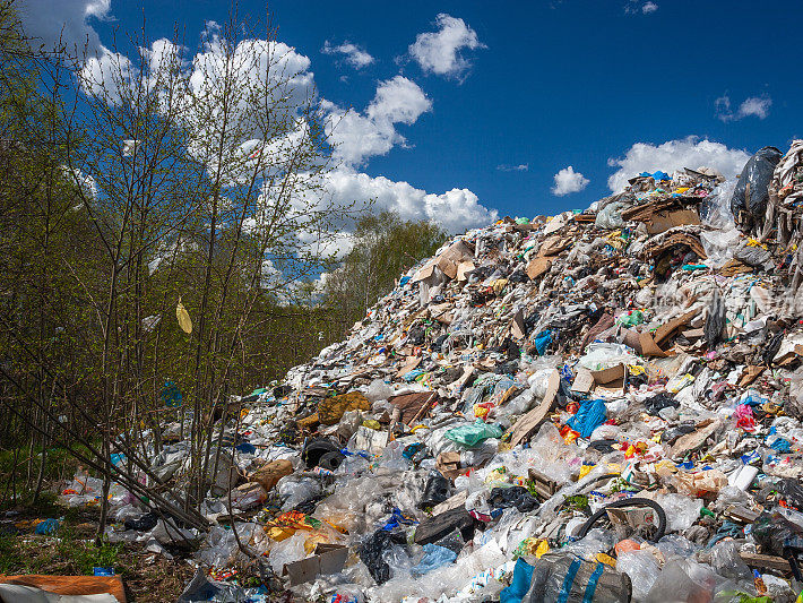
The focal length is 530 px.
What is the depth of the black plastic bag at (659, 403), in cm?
564.8
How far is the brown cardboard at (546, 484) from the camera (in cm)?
444.5
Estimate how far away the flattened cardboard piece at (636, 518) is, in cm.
347.9
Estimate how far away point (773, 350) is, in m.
5.488
